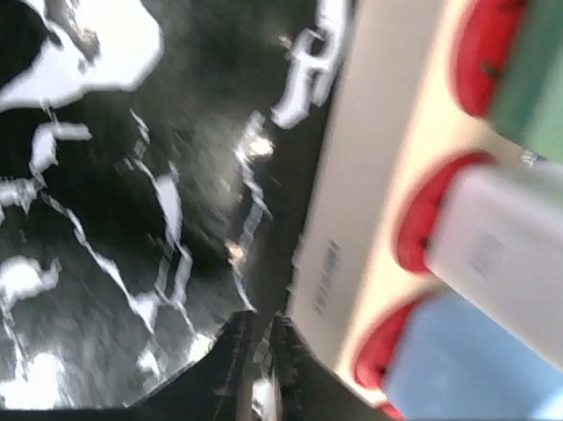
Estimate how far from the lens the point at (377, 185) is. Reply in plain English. It's roughly 13.1 cm from the lens.
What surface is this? It is a shiny black surface with white marble-like veins.
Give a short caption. Colored blocks and red pieces on a pale board over black marble.
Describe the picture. A blurry close-up shows a pale board with red pieces and green, white and light blue blocks beside a black and white marbled surface, with dark gripper fingers at the bottom edge.
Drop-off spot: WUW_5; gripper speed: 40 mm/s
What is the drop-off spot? WUW_5
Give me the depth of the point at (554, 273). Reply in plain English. That's 11.1 cm.
